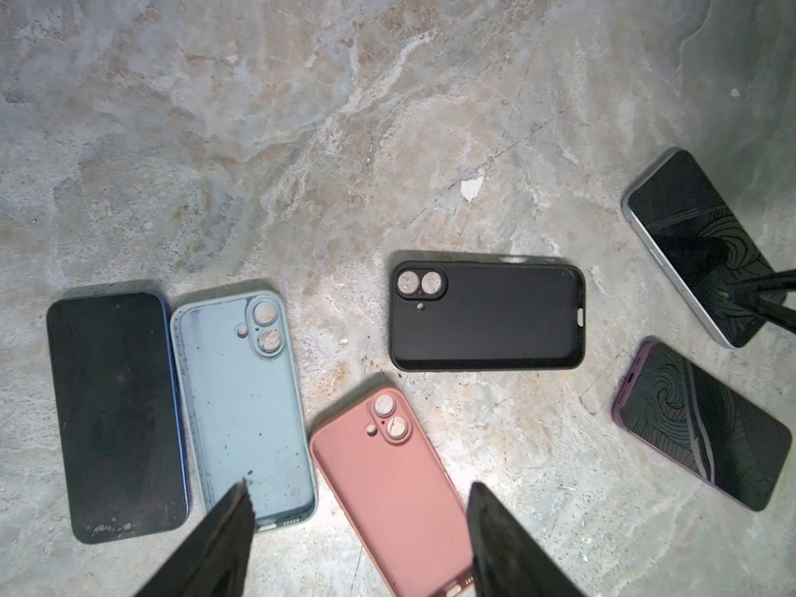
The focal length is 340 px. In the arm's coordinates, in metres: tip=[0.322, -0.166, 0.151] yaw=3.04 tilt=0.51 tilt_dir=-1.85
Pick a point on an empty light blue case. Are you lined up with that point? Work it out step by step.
Empty light blue case: at (242, 413)
Going straight down, the gripper lands at: (333, 392)
Gap right in the image: about -0.062 m
Gap up in the image: about -0.011 m
Image right, in the arm's axes = (cos(yaw), sin(yaw)) = (cos(3.04), sin(3.04)) = (-0.995, 0.101)
Image up, in the arm's axes = (-sin(yaw), cos(yaw)) = (-0.101, -0.995)
Move = gap right * image right + gap up * image up = -0.062 * (-0.995, 0.101) + (-0.011) * (-0.101, -0.995) = (0.063, 0.005) m
Goal = tip + move = (0.322, -0.166) + (0.063, 0.005) = (0.385, -0.161) m
Distance to move = sqrt(0.063^2 + 0.005^2) = 0.063 m
Lined up (within 0.02 m)? 0.063 >= 0.02, so no
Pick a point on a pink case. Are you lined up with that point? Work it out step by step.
Pink case: at (387, 491)
Going straight down, the gripper lands at: (333, 392)
Gap right in the image: about 0.038 m
Gap up in the image: about -0.068 m
Image right, in the arm's axes = (cos(yaw), sin(yaw)) = (cos(3.04), sin(3.04)) = (-0.995, 0.101)
Image up, in the arm's axes = (-sin(yaw), cos(yaw)) = (-0.101, -0.995)
Move = gap right * image right + gap up * image up = 0.038 * (-0.995, 0.101) + (-0.068) * (-0.101, -0.995) = (-0.031, 0.071) m
Goal = tip + move = (0.322, -0.166) + (-0.031, 0.071) = (0.291, -0.095) m
Distance to move = sqrt((-0.031)^2 + 0.071^2) = 0.077 m
Lined up (within 0.02 m)? 0.077 >= 0.02, so no
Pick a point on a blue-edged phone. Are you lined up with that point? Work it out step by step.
Blue-edged phone: at (118, 413)
Going straight down, the gripper lands at: (333, 392)
Gap right in the image: about -0.137 m
Gap up in the image: about -0.007 m
Image right, in the arm's axes = (cos(yaw), sin(yaw)) = (cos(3.04), sin(3.04)) = (-0.995, 0.101)
Image up, in the arm's axes = (-sin(yaw), cos(yaw)) = (-0.101, -0.995)
Move = gap right * image right + gap up * image up = -0.137 * (-0.995, 0.101) + (-0.007) * (-0.101, -0.995) = (0.137, -0.007) m
Goal = tip + move = (0.322, -0.166) + (0.137, -0.007) = (0.459, -0.173) m
Distance to move = sqrt(0.137^2 + (-0.007)^2) = 0.137 m
Lined up (within 0.02 m)? 0.137 >= 0.02, so no
